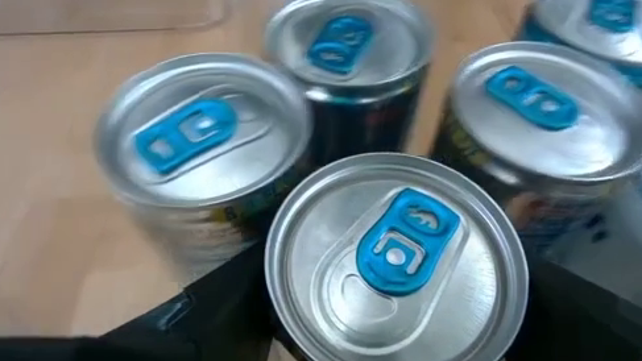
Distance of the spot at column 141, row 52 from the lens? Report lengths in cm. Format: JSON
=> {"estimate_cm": 33.2}
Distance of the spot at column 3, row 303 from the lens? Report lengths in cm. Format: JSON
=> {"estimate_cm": 21.3}
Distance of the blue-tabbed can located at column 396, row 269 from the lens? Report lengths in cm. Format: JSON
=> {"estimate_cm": 8.1}
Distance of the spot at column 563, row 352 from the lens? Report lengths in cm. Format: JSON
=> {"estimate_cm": 6.9}
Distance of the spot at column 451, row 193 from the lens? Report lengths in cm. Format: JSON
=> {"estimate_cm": 9.3}
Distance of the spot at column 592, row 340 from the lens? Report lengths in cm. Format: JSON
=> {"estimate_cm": 6.2}
